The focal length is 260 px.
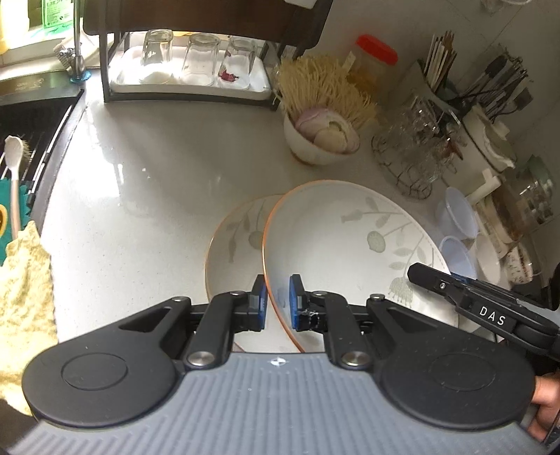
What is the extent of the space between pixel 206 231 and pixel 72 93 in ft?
1.14

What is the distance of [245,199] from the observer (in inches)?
12.61

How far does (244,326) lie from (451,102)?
2.177 ft

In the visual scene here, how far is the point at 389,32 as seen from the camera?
1.373 ft

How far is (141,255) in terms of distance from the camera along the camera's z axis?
0.24 metres

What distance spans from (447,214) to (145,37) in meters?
0.61

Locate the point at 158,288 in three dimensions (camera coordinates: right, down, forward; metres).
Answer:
(-0.120, 0.067, 0.233)

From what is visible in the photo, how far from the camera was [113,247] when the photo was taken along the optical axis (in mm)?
232

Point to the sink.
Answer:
[32,123]

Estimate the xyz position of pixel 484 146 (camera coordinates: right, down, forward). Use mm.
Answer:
(450, -161, 428)

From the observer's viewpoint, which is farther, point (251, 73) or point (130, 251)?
point (251, 73)

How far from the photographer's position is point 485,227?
1.577 ft

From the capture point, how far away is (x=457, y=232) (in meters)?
0.42

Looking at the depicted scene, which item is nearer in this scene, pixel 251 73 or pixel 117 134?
pixel 117 134

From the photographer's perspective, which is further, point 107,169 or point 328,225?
point 107,169

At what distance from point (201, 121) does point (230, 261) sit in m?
0.22

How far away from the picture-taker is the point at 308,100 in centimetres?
32.4

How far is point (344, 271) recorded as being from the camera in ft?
0.69
